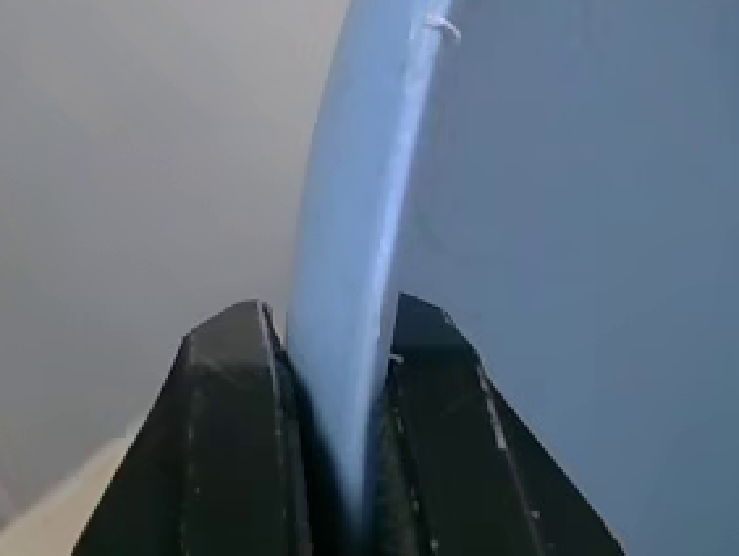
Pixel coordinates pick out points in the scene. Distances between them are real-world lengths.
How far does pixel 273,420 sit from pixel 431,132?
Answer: 2.3 cm
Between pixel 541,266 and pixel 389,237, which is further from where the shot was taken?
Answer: Pixel 541,266
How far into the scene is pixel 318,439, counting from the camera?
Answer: 7.4 cm
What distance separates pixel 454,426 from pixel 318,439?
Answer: 1.0 cm
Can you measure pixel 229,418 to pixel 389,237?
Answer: 1.7 cm
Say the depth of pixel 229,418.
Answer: 6.9 cm
